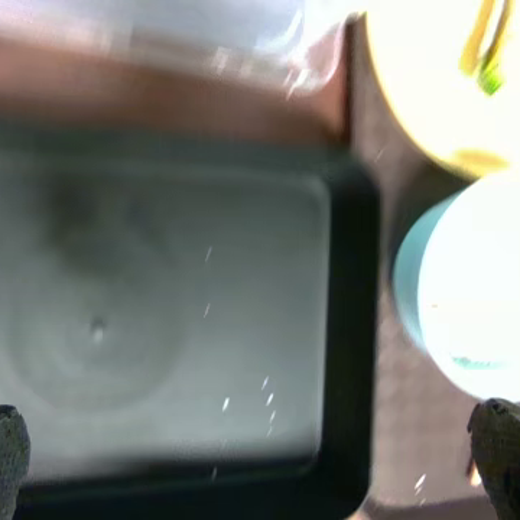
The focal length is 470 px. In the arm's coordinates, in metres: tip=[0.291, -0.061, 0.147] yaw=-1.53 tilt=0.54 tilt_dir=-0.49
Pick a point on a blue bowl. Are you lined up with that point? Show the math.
Blue bowl: pixel (509, 282)
Going straight down, the gripper lands at: (157, 326)
Error right in the picture: about 0.203 m
Error up in the picture: about 0.022 m
Picture right, in the arm's axes = (cos(yaw), sin(yaw)) = (cos(-1.53), sin(-1.53)) = (0.041, -0.999)
Picture up, in the arm's axes = (-sin(yaw), cos(yaw)) = (0.999, 0.041)
Move = error right * picture right + error up * picture up = 0.203 * (0.041, -0.999) + 0.022 * (0.999, 0.041) = (0.030, -0.202) m
Target = tip + move = (0.291, -0.061) + (0.030, -0.202) = (0.321, -0.263) m
Length of the move = sqrt(0.030^2 + (-0.202)^2) = 0.204 m
Lined up (within 0.02 m)? 0.204 >= 0.02, so no
